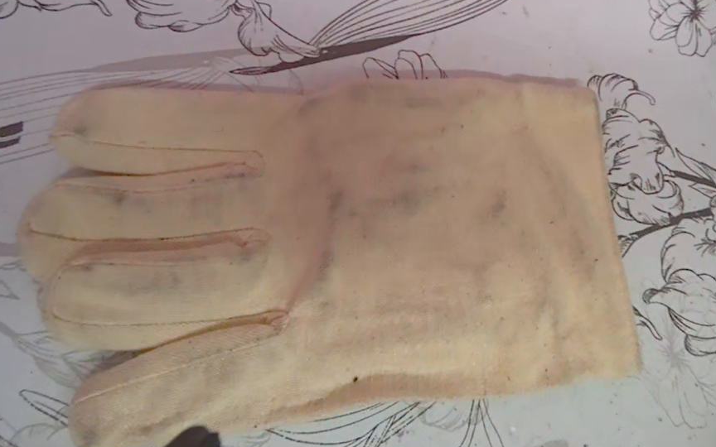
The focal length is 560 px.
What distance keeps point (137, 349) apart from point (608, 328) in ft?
0.621

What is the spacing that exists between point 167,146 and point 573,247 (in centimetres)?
18.1

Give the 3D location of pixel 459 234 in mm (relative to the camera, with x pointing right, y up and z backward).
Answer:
(46, -5, -249)

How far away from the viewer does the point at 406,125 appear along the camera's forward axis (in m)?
0.256

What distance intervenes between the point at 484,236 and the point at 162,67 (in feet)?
0.536

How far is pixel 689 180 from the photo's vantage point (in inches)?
10.18

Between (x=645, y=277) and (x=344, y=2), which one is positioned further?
(x=344, y=2)

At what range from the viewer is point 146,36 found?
284mm

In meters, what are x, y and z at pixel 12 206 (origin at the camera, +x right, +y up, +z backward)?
(-0.132, 0.009, -0.266)

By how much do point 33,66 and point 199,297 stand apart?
0.126m

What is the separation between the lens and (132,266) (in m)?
0.246

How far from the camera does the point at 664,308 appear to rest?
9.68 inches

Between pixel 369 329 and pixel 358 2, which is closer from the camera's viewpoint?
pixel 369 329

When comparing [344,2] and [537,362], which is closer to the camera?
[537,362]

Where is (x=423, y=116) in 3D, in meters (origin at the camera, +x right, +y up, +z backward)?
(0.031, 0.047, -0.257)

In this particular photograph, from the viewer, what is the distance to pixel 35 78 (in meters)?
0.280

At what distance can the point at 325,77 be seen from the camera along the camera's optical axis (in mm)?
278

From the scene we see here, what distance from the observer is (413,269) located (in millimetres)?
246

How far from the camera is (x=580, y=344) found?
23.7 centimetres

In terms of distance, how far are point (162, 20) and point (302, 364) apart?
164mm

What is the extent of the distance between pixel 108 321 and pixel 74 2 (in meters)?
0.142
